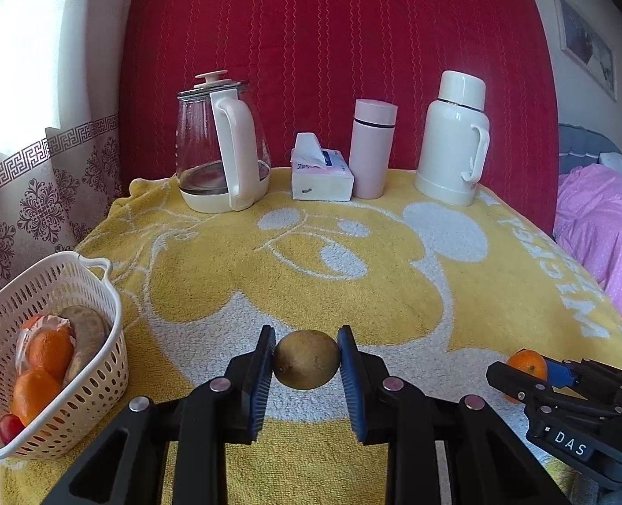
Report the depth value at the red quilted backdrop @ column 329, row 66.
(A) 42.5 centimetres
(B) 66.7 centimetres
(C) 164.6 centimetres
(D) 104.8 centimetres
(B) 66.7 centimetres
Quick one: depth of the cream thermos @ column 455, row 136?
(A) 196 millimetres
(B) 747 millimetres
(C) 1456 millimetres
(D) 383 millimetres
(D) 383 millimetres
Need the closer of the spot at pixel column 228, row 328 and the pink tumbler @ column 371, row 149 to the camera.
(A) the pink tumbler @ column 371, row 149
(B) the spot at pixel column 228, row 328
(B) the spot at pixel column 228, row 328
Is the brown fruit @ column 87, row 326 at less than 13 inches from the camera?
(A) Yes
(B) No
(A) Yes
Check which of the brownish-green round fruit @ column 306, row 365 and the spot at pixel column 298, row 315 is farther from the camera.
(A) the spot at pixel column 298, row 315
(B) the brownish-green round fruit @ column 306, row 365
(A) the spot at pixel column 298, row 315
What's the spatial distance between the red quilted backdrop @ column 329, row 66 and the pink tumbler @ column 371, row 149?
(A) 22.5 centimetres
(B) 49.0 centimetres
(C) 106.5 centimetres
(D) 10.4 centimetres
(B) 49.0 centimetres
